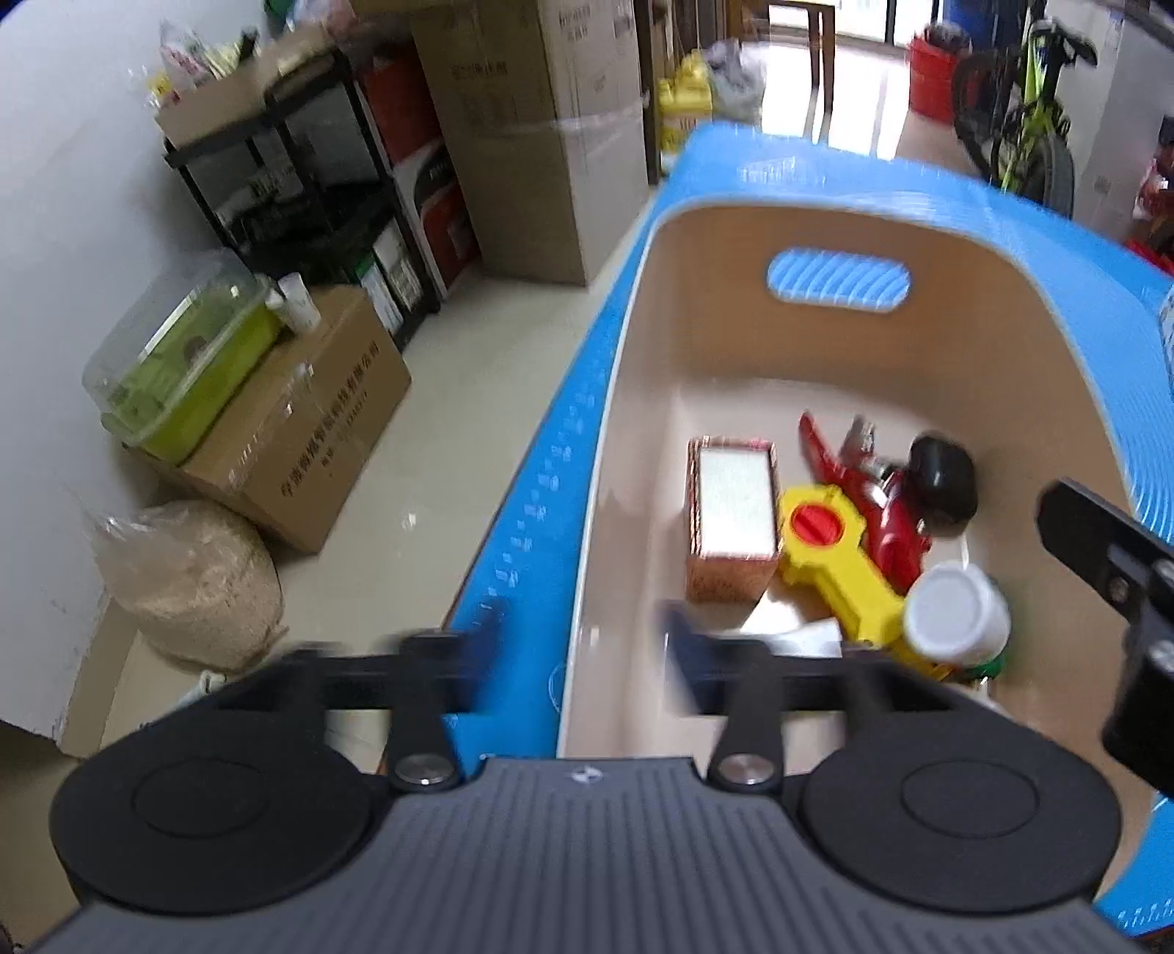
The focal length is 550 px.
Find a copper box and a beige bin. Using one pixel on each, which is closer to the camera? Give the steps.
Copper box: at (734, 507), depth ≈ 21.6 cm
Beige bin: at (734, 221), depth ≈ 24.6 cm
Compare the depths: 21.6 < 24.6
Closer: copper box
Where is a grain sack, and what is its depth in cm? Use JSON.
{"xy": [191, 580], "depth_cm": 64.8}
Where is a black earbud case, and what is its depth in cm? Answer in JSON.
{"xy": [943, 478], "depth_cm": 24.2}
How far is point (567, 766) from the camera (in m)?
0.060
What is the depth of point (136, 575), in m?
0.601
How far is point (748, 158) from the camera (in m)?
0.469
